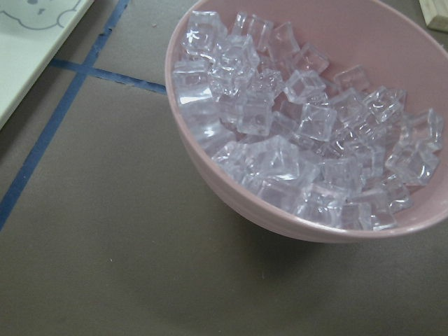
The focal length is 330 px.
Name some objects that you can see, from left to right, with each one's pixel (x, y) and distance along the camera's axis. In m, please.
- white tray: [31, 31], 0.308 m
- clear plastic ice cube: [190, 79], 0.197 m
- clear plastic ice cube: [204, 29], 0.218 m
- clear plastic ice cube: [254, 110], 0.225 m
- clear plastic ice cube: [283, 44], 0.267 m
- clear plastic ice cube: [299, 87], 0.265 m
- clear plastic ice cube: [309, 57], 0.276 m
- clear plastic ice cube: [316, 123], 0.257 m
- clear plastic ice cube: [349, 106], 0.262 m
- clear plastic ice cube: [356, 78], 0.274 m
- clear plastic ice cube: [386, 104], 0.253 m
- pink bowl: [394, 51], 0.256 m
- clear plastic ice cube: [398, 196], 0.218 m
- clear plastic ice cube: [416, 165], 0.223 m
- clear plastic ice cube: [425, 127], 0.231 m

